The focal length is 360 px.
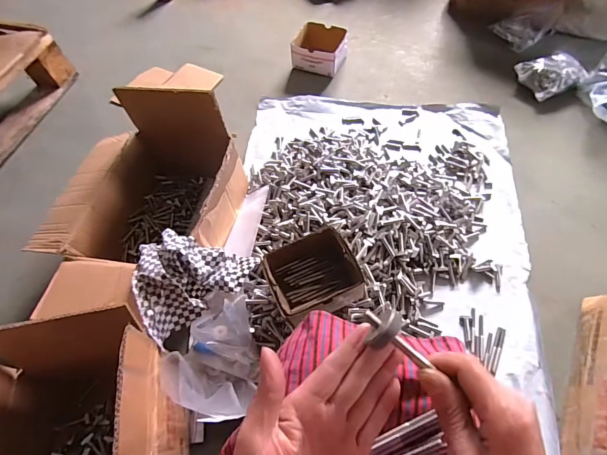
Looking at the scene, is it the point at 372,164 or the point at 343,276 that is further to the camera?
the point at 372,164

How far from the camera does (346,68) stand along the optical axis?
1216 millimetres

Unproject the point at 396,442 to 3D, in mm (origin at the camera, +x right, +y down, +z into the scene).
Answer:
(91, 208, 351)

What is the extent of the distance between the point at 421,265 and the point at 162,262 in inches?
21.10

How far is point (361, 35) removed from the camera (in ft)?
4.211

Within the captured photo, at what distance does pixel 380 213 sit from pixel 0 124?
120.5 cm

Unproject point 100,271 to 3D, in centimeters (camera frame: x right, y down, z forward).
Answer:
(-36.5, 7.9, 66.2)

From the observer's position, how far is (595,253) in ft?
2.745

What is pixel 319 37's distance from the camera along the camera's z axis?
120.2 cm

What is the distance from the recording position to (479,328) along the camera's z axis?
29.30 inches

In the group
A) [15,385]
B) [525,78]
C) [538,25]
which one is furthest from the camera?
[538,25]

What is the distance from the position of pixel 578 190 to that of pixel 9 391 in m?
1.237

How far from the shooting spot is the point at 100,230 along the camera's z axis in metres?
0.795

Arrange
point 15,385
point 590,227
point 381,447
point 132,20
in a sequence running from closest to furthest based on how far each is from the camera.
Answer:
point 381,447 < point 15,385 < point 590,227 < point 132,20

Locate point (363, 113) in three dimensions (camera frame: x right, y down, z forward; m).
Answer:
(0.181, -0.343, 1.094)

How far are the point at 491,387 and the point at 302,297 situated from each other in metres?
0.490

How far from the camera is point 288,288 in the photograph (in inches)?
28.05

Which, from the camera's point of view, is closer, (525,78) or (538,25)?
(525,78)

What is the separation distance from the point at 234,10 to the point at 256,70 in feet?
1.403

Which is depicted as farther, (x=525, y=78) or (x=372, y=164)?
(x=525, y=78)

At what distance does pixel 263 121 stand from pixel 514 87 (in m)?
0.806

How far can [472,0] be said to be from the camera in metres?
1.301

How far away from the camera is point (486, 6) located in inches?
50.42
